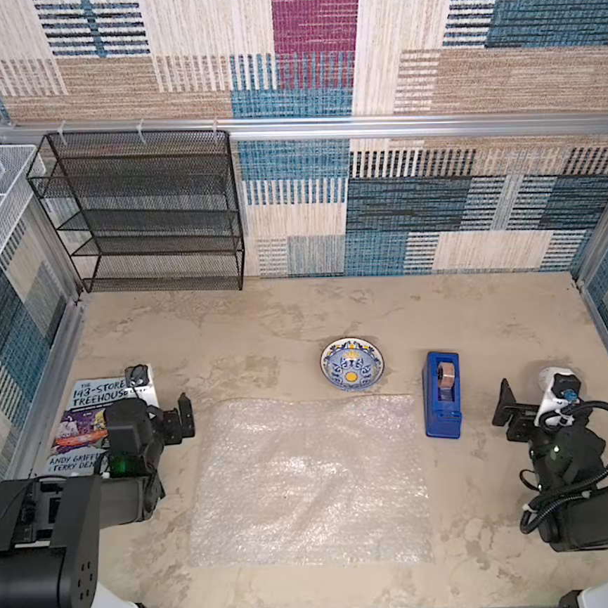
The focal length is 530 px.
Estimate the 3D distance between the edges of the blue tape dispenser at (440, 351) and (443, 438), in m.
0.16
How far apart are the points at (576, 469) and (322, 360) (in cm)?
48.3
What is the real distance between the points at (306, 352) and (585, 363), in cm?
57.3
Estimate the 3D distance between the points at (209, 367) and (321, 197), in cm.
42.0
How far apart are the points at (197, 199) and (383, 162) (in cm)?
39.0
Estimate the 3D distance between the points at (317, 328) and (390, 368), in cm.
18.2
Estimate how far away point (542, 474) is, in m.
0.77
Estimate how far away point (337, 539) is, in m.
0.86
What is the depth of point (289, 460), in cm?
93.9
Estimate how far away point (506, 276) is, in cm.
125.4
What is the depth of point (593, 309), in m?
1.24
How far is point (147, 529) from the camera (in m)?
0.88
